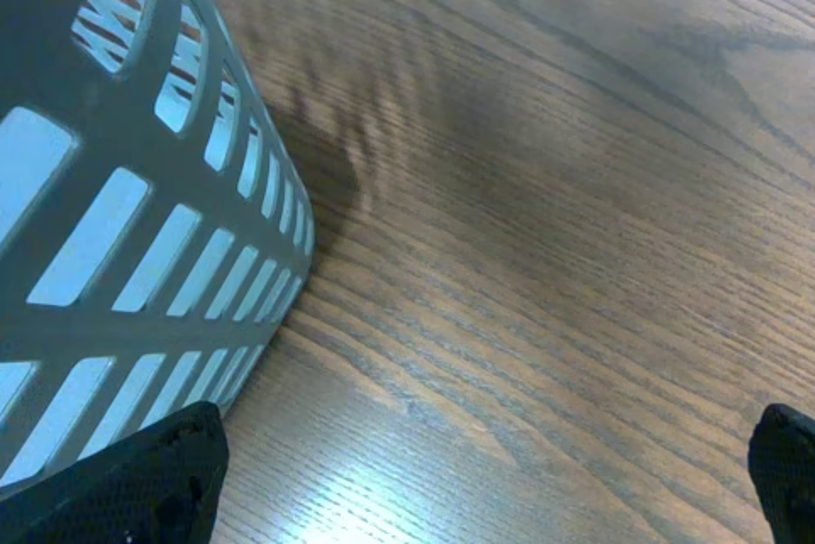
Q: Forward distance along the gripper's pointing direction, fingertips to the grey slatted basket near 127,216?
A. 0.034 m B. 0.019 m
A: B
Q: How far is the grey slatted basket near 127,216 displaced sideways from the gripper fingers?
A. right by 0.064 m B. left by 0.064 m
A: B
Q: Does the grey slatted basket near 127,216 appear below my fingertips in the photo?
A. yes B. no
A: B
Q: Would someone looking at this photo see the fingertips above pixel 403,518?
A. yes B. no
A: A
